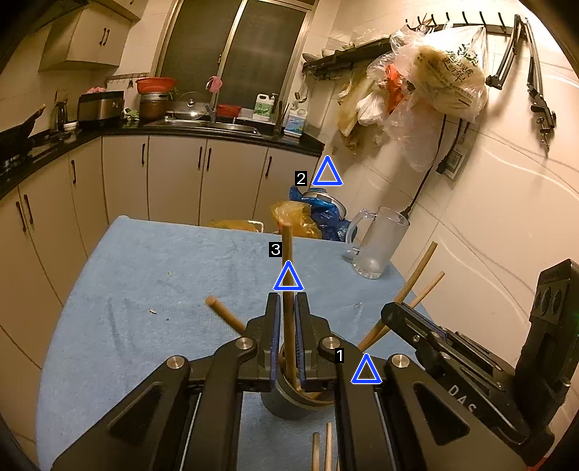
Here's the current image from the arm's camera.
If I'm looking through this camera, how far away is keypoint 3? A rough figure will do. 123 mm.
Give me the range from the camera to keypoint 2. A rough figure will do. Its depth is about 1240 mm.
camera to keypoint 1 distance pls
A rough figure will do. 60 mm from the camera.
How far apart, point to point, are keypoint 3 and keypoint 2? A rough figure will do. Around 1221 mm.
